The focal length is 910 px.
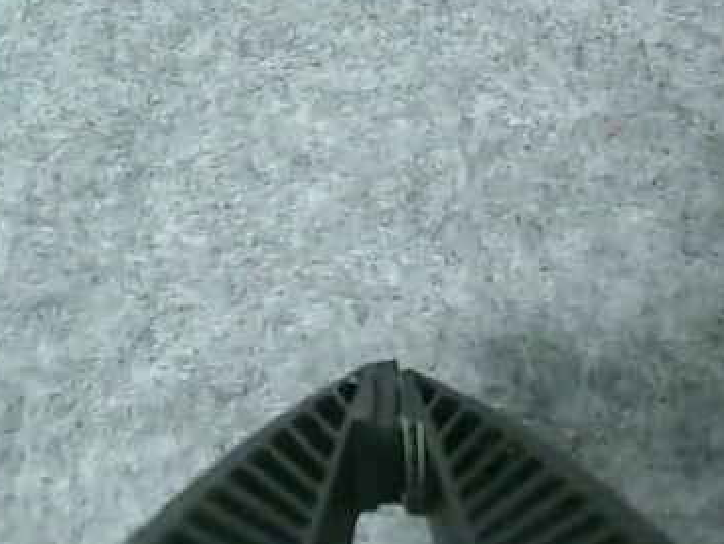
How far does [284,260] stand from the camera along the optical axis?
0.186m

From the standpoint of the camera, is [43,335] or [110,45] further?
[110,45]

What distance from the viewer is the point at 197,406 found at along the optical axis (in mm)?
179

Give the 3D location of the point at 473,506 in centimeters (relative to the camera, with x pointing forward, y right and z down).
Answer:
(9.7, 1.2, 2.5)

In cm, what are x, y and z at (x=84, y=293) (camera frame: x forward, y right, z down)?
(19.2, -5.6, 0.4)

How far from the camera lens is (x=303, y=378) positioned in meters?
0.177

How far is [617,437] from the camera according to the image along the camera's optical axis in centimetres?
16.1

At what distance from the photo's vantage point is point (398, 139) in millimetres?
192

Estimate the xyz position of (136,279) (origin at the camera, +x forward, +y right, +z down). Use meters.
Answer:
(0.191, -0.045, 0.001)

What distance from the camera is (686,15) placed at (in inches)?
7.45

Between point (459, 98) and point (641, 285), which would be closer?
point (641, 285)

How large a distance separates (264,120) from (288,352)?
5.3cm

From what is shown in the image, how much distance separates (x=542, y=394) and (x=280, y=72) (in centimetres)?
9.2

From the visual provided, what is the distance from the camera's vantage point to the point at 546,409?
0.165 metres

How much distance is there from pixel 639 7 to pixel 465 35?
38mm

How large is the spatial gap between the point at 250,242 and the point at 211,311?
16 mm

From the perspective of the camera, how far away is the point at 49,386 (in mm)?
187

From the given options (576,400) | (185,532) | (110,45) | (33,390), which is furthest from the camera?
(110,45)

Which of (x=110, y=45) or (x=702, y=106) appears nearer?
(x=702, y=106)

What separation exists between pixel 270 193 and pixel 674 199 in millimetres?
82

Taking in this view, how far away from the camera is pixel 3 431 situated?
0.185m

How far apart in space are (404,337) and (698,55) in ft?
0.281

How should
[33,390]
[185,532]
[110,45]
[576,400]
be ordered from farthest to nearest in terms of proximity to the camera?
[110,45], [33,390], [576,400], [185,532]
